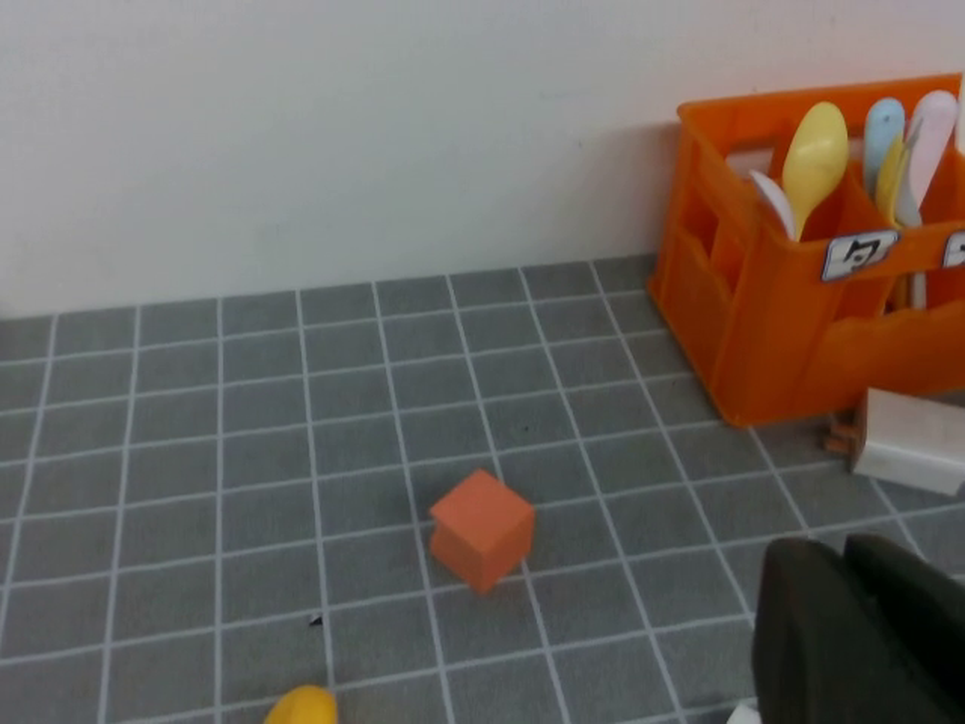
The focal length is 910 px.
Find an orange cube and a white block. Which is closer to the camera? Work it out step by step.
Orange cube: pixel (483, 527), depth ≈ 43.2 cm
White block: pixel (912, 444), depth ≈ 48.9 cm
Compare the depths: 43.2 < 48.9
Closer to the camera: orange cube
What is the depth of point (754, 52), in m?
0.551
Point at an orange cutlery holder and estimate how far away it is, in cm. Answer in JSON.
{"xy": [753, 349], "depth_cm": 48.8}
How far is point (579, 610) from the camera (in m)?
0.441
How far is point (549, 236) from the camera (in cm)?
62.1
